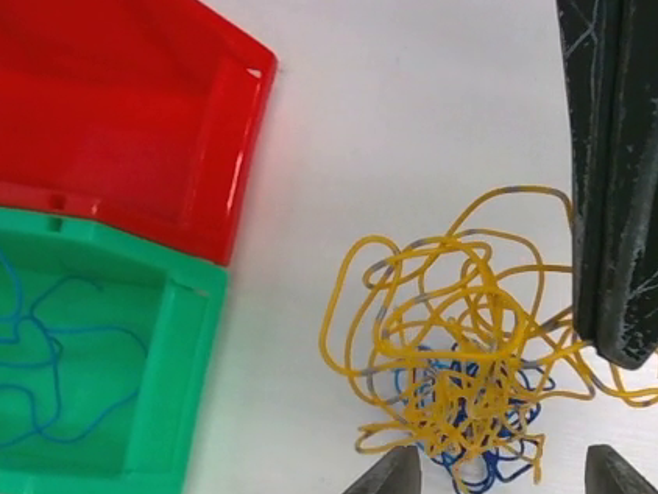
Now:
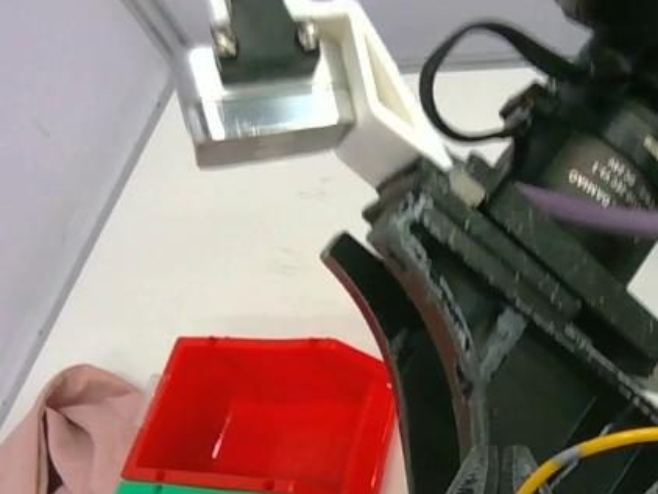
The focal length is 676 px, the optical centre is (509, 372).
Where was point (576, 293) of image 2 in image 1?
moved
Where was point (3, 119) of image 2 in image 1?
out of view
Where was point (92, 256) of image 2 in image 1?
out of view
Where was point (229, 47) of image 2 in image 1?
out of view
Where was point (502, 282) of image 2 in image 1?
moved
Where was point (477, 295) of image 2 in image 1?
moved
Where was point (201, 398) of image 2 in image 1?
out of view
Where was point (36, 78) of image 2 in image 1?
out of view
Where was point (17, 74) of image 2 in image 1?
out of view
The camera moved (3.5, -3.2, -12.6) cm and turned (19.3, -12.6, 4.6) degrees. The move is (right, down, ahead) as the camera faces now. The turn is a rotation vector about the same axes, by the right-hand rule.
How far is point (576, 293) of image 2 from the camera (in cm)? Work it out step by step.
Match in image 1: it moved, so can't triangulate
Depth by eye ≈ 17.6 cm
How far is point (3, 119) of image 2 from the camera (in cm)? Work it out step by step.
Match in image 1: out of view, so can't triangulate
Depth by eye ≈ 64.9 cm
